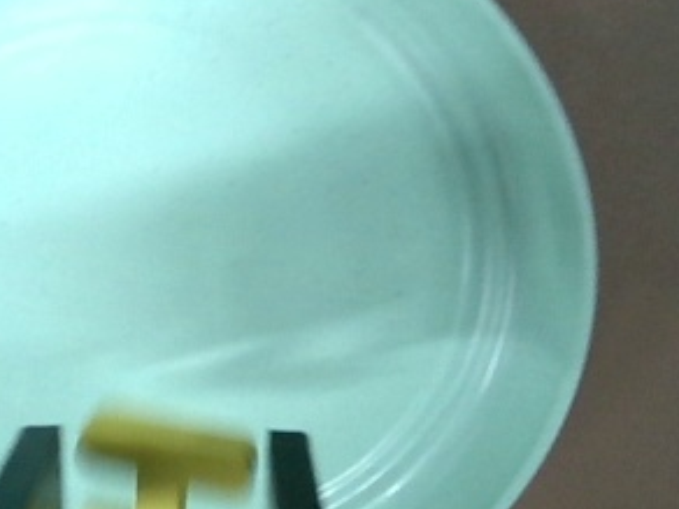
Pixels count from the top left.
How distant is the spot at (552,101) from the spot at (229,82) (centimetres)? 6.5 cm
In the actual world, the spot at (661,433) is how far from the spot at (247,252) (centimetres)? 11.9 cm
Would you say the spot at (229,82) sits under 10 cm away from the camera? no
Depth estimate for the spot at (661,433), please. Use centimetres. 24.7 cm
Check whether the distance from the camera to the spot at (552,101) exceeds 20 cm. no
